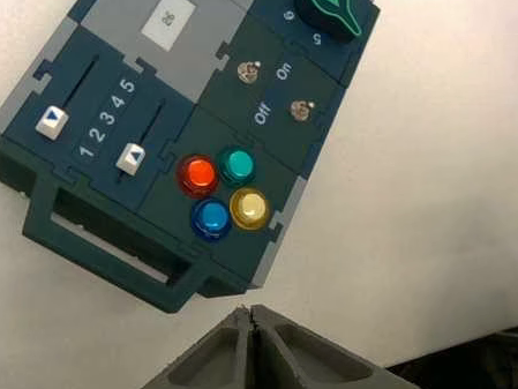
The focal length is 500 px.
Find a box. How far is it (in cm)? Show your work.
Location: (180, 133)
Edges: (44, 43), (317, 161)
Size in the image = sqrt((317 - 44)^2 + (161 - 43)^2) = 297 px
Real size ≈ 22.9 cm
Distance from the camera = focal length * real size / size in the image = 500 * 22.9 / 297 = 38.6 cm
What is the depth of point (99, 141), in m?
0.351
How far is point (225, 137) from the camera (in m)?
0.392
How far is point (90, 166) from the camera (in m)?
0.345
